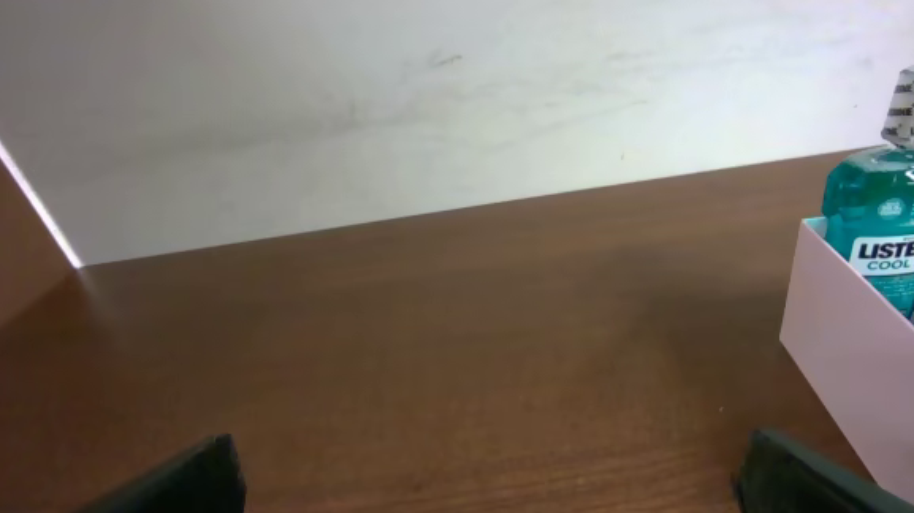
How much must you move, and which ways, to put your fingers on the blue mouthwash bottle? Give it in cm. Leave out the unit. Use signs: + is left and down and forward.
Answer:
-20.4, -0.1, 17.4
